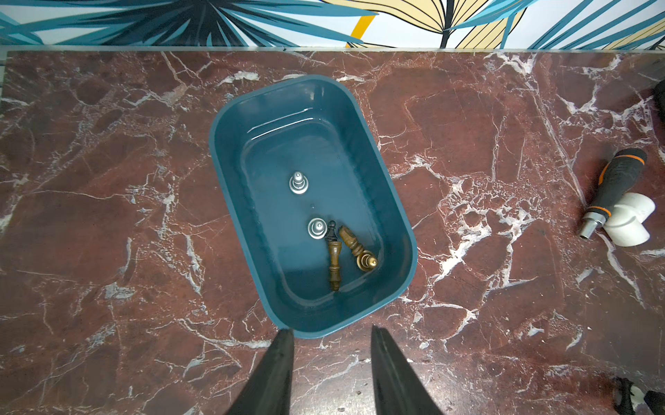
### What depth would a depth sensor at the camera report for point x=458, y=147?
Its depth is about 0.344 m.

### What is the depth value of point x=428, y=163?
0.335 m.

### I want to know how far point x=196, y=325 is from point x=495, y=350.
About 0.372 m.

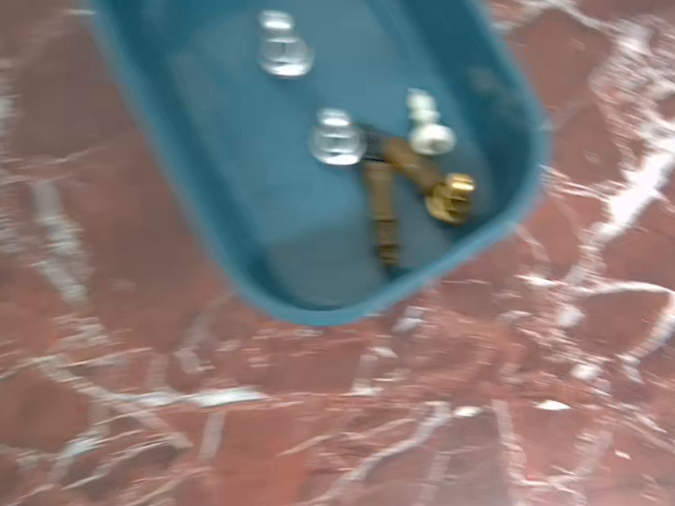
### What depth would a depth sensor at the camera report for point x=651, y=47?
Its depth is about 0.318 m.

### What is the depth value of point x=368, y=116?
0.315 m.

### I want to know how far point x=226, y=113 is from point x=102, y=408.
About 0.162 m.

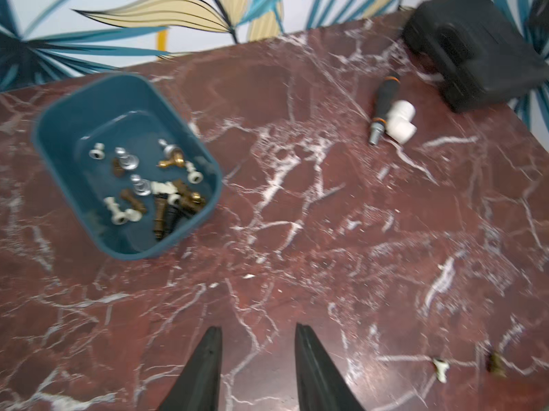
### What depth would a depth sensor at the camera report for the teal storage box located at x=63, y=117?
Its depth is about 0.301 m.

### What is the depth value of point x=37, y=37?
0.329 m.

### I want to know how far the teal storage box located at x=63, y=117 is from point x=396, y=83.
About 0.554 m.

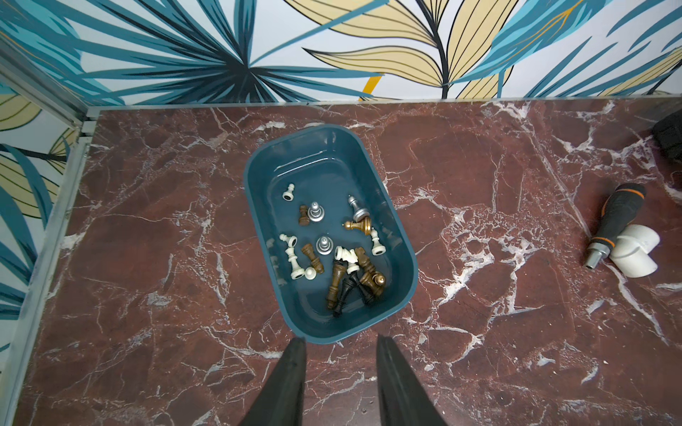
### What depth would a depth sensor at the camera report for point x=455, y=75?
Its depth is about 0.422 m.

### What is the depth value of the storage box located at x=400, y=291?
0.291 m.

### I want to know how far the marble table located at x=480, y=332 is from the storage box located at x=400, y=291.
About 0.137 m.

